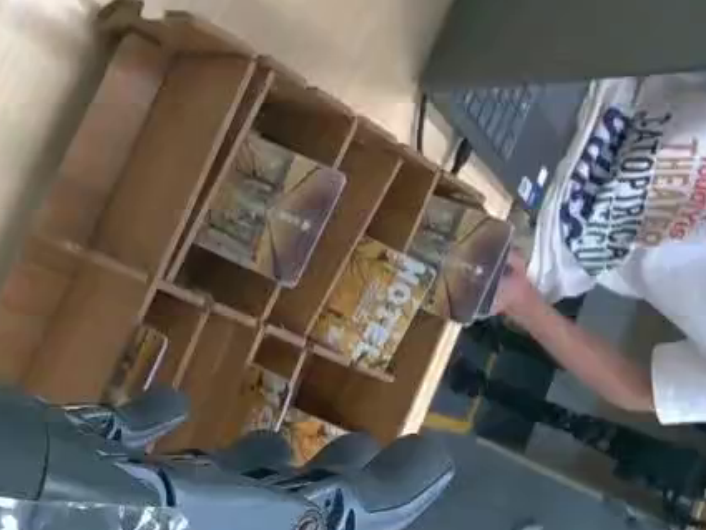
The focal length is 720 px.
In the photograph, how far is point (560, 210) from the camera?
0.845 meters

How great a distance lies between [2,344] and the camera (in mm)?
297

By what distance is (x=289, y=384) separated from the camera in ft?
1.044

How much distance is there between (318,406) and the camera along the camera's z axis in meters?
0.369

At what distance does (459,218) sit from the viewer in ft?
1.172

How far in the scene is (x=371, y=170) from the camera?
343 mm

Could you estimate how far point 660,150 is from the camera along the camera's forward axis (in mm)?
820

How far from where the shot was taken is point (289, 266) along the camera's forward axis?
12.13 inches

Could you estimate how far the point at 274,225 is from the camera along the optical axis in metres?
0.311
